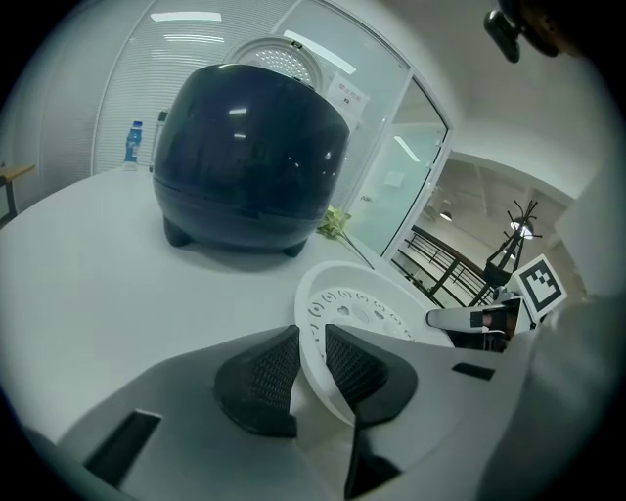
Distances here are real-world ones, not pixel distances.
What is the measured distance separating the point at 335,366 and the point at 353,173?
1.33 m

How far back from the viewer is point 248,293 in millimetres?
155

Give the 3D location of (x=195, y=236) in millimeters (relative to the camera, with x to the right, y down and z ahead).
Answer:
(-132, -17, 143)

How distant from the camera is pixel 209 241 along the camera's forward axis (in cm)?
15.0

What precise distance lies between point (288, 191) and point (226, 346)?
139 millimetres

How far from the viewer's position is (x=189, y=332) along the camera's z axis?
9.1 centimetres

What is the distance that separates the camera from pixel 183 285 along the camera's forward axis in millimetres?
122

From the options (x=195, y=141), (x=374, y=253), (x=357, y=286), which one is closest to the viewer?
(x=195, y=141)

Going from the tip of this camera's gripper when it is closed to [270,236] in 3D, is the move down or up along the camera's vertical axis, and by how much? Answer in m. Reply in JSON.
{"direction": "up", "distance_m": 0.071}

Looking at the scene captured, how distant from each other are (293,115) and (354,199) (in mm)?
1305

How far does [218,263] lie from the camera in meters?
0.17

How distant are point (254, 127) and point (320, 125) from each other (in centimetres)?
6.5

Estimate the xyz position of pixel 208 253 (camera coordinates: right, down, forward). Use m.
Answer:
(-0.139, 0.003, 0.177)

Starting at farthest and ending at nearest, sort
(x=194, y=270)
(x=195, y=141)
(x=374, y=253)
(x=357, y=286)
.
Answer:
1. (x=374, y=253)
2. (x=357, y=286)
3. (x=194, y=270)
4. (x=195, y=141)

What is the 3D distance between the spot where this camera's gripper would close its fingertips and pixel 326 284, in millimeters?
63

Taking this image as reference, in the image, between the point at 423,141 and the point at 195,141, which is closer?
the point at 195,141

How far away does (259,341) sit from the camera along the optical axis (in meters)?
0.08

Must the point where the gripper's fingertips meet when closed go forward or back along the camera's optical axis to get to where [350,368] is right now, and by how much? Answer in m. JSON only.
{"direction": "back", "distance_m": 0.036}

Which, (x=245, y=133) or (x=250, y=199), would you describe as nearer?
(x=245, y=133)

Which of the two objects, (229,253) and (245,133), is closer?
(245,133)

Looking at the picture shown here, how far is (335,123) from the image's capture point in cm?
13.2

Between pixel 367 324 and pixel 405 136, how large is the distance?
2.32 metres

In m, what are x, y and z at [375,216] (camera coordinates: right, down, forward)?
(0.904, -0.498, 1.996)

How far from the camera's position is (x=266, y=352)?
0.07m

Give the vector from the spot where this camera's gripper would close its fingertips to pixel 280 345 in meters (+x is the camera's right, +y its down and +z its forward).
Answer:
(-0.027, 0.003, -0.031)

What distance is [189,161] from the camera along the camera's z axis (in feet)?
0.31

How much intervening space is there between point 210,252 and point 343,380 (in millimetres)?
206
